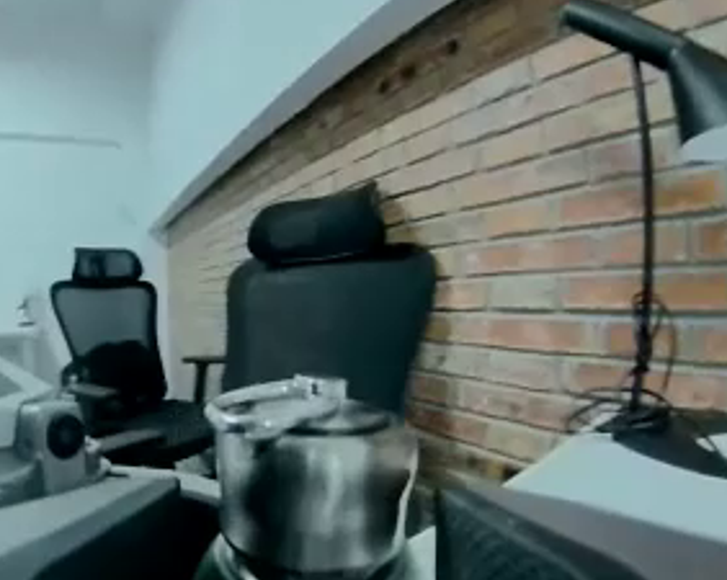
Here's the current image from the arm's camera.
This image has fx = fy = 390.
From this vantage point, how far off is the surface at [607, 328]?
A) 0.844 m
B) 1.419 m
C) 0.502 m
C
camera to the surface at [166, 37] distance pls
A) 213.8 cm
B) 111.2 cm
A
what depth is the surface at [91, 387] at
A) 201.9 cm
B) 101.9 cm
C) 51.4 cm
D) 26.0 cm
B
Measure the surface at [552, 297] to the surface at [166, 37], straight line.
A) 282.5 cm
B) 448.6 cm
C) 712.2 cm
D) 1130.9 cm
A
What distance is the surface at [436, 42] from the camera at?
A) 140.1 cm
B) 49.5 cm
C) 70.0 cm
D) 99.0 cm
C
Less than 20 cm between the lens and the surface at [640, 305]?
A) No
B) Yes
A
